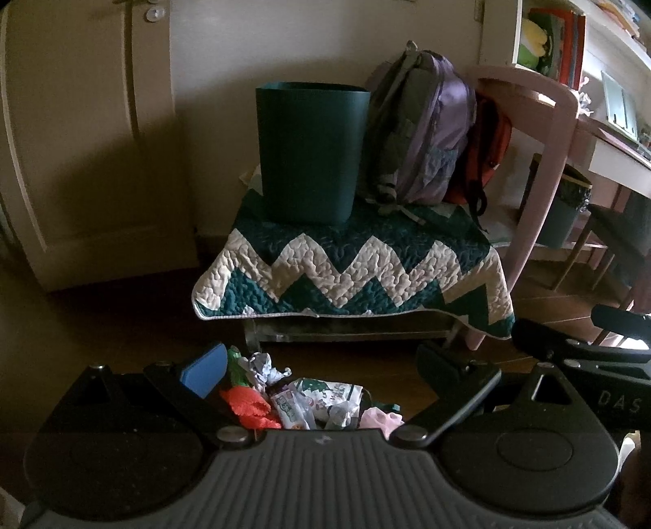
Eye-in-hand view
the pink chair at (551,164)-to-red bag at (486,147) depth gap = 19.0 cm
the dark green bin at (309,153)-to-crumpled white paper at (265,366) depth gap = 15.1 cm
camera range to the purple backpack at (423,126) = 59.9 cm
